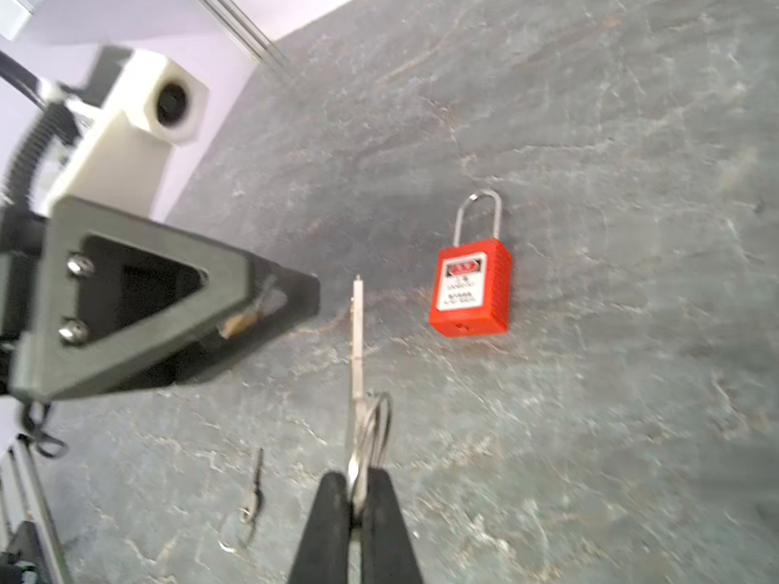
- Quick check: width of the padlock @ (471, 296)?
- 40 millimetres
- How far off is the padlock @ (471, 296) from whoever took this picture?
- 251 millimetres
